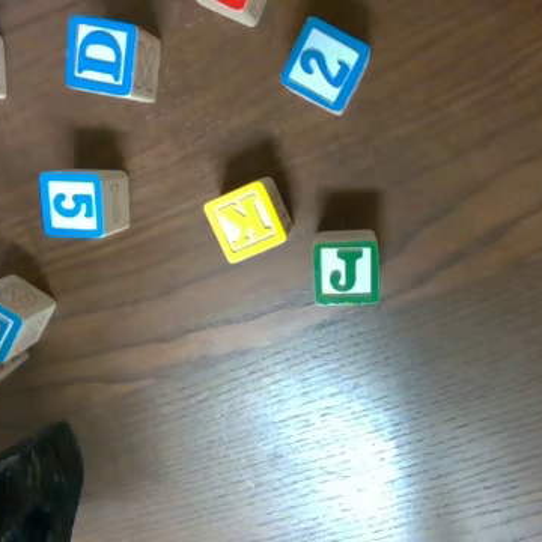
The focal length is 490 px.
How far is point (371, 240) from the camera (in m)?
0.22
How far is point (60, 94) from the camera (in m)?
0.24
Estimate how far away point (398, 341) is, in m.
0.26
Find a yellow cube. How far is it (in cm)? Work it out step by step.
Location: (249, 219)
Endpoints: (236, 190), (263, 251)
Size in the image = √((263 − 236)² + (251 − 190)²) = 67 px
Real size ≈ 3.0 cm
Depth = focal length × real size ÷ size in the image = 490 × 3.0 ÷ 67 = 21.9 cm
